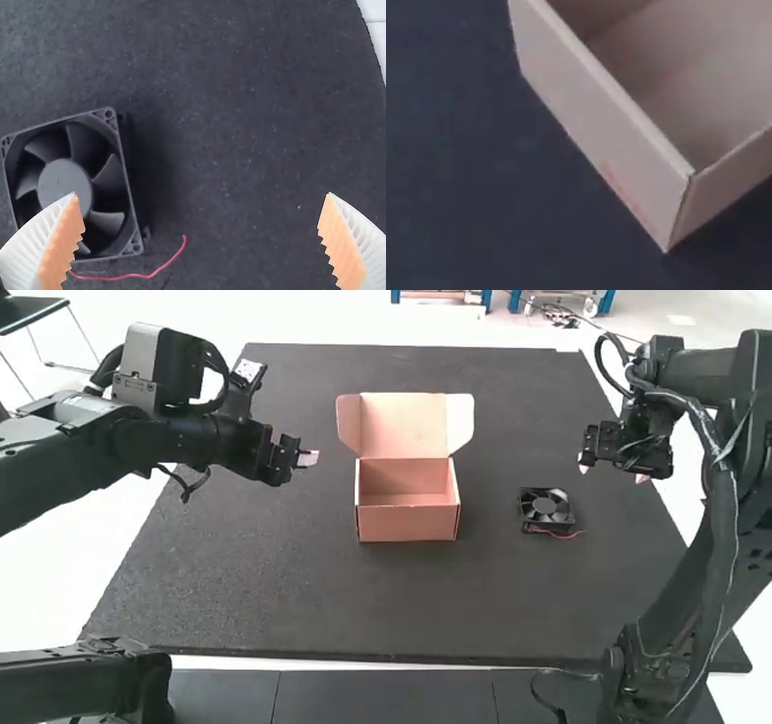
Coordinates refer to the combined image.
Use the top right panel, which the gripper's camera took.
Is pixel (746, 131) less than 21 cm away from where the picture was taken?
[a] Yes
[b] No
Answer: [b]
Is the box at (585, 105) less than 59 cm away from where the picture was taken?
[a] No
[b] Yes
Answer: [b]
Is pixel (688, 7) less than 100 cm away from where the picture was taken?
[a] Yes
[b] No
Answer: [a]
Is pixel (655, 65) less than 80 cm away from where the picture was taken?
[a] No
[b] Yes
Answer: [b]
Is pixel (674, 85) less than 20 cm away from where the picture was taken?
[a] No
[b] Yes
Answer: [a]
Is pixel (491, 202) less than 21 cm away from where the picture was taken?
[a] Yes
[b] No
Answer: [b]
